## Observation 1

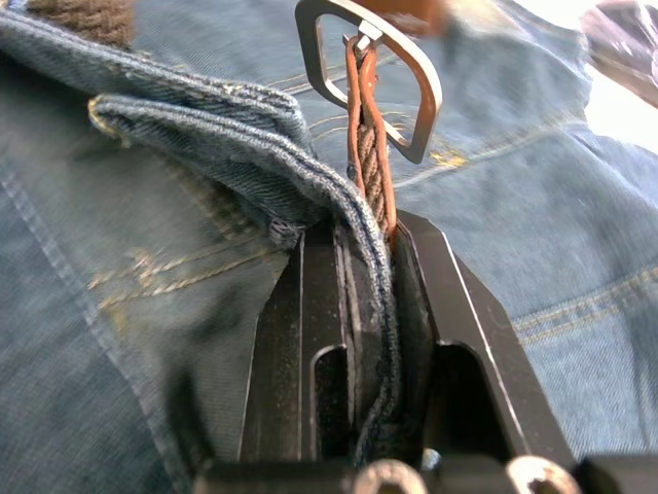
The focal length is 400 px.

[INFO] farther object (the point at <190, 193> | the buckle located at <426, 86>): the point at <190, 193>
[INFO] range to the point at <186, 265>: 0.120 m
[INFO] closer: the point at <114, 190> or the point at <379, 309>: the point at <379, 309>
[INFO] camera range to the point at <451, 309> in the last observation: 0.062 m
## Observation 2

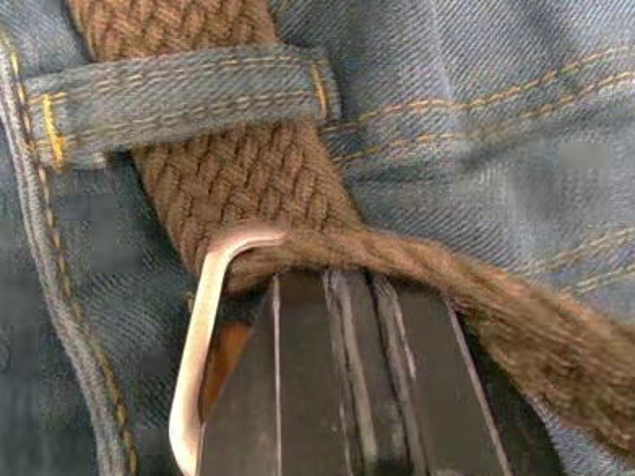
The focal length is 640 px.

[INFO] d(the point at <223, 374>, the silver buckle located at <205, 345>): 0.004 m
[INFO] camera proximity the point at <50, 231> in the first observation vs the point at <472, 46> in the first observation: the point at <50, 231> in the first observation
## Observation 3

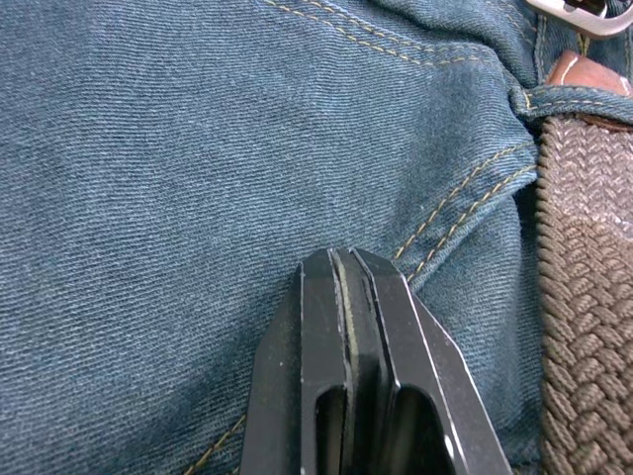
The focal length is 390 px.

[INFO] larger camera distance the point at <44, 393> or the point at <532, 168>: the point at <532, 168>
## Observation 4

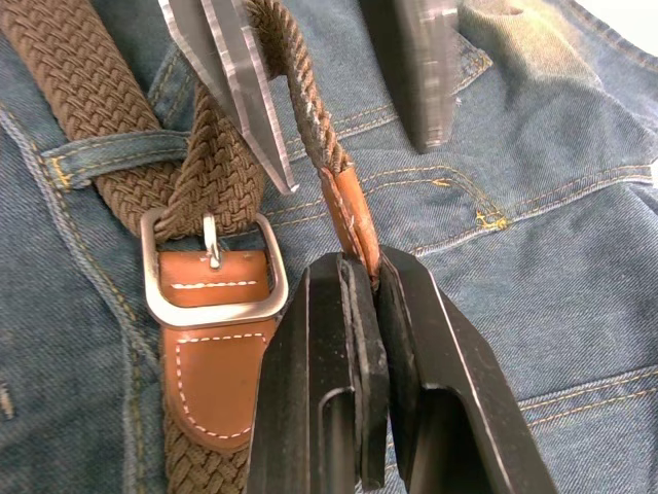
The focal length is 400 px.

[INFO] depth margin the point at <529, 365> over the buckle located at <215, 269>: 0.042 m
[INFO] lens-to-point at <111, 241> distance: 0.130 m
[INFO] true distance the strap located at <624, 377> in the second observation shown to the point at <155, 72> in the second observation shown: 0.076 m
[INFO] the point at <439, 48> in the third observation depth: 0.125 m
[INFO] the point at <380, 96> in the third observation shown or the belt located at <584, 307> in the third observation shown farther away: the point at <380, 96> in the third observation shown
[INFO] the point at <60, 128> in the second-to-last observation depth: 0.088 m
